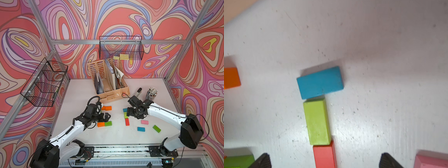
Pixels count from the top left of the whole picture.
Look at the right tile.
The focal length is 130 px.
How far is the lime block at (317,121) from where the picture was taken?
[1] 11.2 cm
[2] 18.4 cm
[2]
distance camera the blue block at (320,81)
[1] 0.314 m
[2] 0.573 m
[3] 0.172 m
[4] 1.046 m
[3]
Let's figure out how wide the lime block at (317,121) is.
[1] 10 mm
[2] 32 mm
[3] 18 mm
[2]
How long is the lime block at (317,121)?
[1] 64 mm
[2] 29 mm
[1]
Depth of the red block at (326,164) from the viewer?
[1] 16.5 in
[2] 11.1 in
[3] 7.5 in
[3]
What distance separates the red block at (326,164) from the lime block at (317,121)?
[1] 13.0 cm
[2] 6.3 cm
[2]
